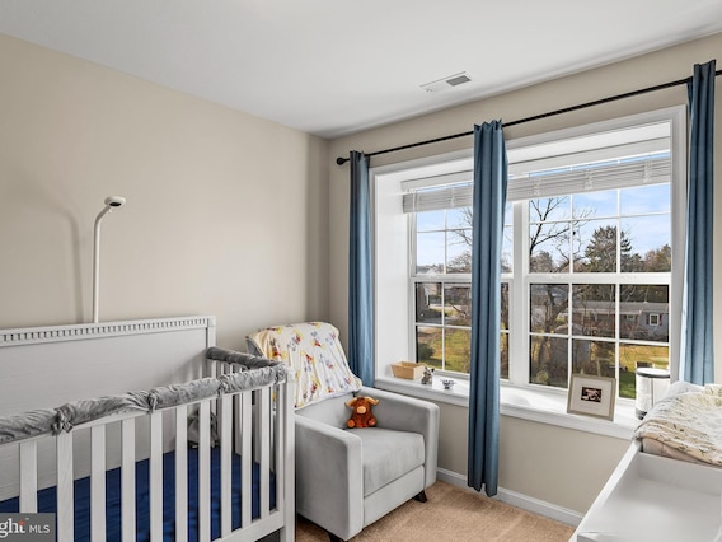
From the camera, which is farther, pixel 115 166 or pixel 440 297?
pixel 440 297

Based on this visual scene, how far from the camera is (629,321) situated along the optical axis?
2.61 meters

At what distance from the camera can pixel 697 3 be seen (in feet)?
6.05

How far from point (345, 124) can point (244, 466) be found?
91.5 inches

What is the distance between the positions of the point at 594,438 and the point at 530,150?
5.25 feet

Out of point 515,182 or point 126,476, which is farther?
point 515,182

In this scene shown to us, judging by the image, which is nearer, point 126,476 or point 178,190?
point 126,476

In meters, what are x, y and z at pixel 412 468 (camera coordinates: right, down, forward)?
(0.29, 1.09, 2.59)

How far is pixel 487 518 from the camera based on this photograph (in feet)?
8.23

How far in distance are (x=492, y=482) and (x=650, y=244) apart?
62.6 inches

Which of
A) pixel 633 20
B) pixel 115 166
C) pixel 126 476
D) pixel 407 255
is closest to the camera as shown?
pixel 126 476

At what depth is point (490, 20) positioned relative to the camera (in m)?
1.98

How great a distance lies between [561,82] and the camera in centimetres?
252

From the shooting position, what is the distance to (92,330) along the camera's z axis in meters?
2.34

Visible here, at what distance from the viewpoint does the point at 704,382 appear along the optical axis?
200cm

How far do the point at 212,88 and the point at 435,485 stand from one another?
8.95ft

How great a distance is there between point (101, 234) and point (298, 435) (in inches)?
56.8

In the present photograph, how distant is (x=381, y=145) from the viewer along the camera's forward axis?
132 inches

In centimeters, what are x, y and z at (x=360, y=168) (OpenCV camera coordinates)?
(0, -74, 337)

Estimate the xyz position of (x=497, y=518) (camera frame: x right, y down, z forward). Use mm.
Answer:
(737, 1331, 2506)

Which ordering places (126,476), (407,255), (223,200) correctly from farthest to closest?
(407,255) → (223,200) → (126,476)

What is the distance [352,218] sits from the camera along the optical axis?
3.38 meters

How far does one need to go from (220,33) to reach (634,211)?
2354mm
